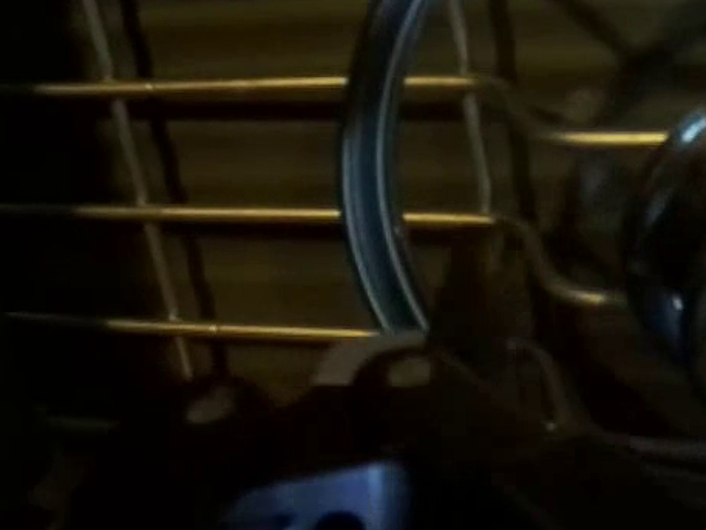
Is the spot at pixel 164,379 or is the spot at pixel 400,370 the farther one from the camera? The spot at pixel 164,379
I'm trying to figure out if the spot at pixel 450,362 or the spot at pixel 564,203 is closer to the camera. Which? The spot at pixel 450,362
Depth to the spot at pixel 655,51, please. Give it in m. Approximately 0.223 m
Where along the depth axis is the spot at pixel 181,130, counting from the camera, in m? Approximately 0.279 m
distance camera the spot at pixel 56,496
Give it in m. Approximately 0.324 m
